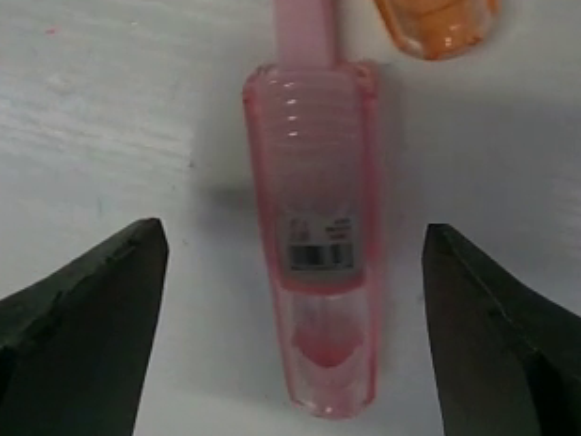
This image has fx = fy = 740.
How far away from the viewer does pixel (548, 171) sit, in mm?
153 mm
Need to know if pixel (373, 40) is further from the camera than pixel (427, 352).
no
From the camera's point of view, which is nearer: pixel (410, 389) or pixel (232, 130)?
pixel (232, 130)
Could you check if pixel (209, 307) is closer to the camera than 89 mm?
no
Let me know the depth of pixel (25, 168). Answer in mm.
169 mm
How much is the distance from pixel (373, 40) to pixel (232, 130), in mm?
36 mm
